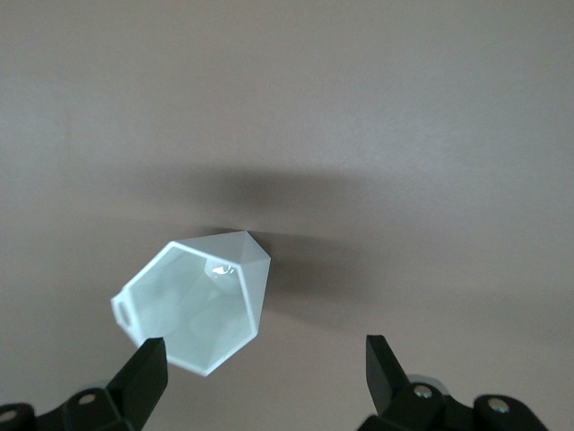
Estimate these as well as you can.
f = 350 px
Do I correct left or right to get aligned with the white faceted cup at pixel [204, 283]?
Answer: Left, judging by the image.
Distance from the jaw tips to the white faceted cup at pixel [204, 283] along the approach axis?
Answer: 13.4 cm from the fingertips.
